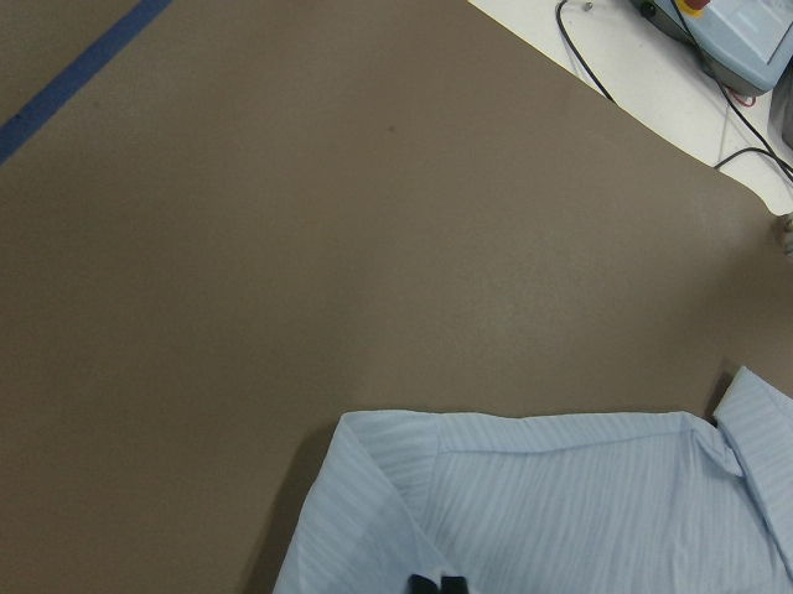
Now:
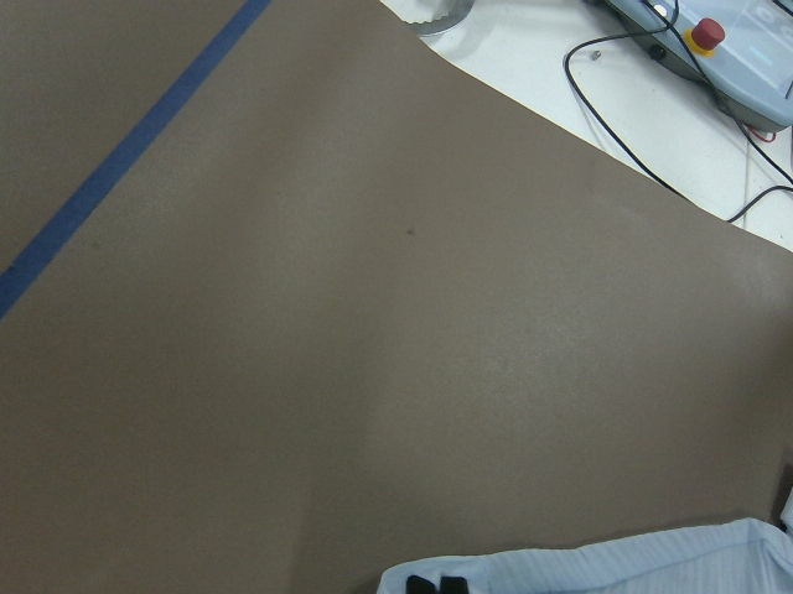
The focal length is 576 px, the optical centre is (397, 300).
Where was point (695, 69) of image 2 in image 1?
[683, 29]
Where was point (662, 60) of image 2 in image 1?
[652, 17]
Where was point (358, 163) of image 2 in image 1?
[345, 63]
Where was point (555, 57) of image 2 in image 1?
[549, 5]
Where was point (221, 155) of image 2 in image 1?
[215, 40]
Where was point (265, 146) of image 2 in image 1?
[258, 37]
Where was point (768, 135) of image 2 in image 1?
[748, 99]
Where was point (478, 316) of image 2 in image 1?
[449, 211]
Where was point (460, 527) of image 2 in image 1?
[417, 387]
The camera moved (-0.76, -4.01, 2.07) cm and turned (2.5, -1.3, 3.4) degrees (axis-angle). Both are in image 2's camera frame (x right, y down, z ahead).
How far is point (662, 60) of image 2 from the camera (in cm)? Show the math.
Match in image 1: (652, 17)
Lens distortion: small
Without the rotation = (652, 17) rotated by (-2.5, 1.3, -3.4) degrees = (646, 30)
Parallax in y = 30 − 60 = -30 px
Pixels from centre = 30 − 300 = -270 px
Depth = (focal length × move down − pixels from centre × move ahead) / parallax = (576 × (-4.01) − (-270) × 2.07) / (-30) = (-2309.76 − (-558.9)) / (-30) = -1750.86 / (-30) = 58.4 cm
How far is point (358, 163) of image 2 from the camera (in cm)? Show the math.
Match in image 1: (345, 63)
Lens distortion: small
Without the rotation = (345, 63) rotated by (-2.5, 1.3, -3.4) degrees = (346, 95)
Parallax in y = 95 − 163 = -68 px
Pixels from centre = 95 − 300 = -205 px
Depth = (focal length × move down − pixels from centre × move ahead) / parallax = (576 × (-4.01) − (-205) × 2.07) / (-68) = (-2309.76 − (-424.35)) / (-68) = -1885.41 / (-68) = 27.7 cm
